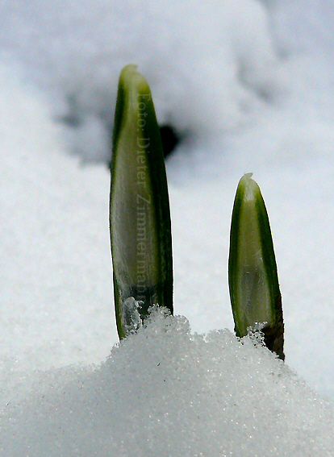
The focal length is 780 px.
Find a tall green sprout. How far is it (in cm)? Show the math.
Location: (139, 207)
Endpoints: (131, 64), (141, 323)
Apparent span = √((141 - 131)² + (323 - 64)²) = 259 px
Actual span ≈ 4.0 cm
Distance = focal length × actual span / apparent span = 780 × 4.0 / 259 = 12.0 cm
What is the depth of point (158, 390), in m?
0.119
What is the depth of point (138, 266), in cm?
12.2
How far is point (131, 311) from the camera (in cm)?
12.6
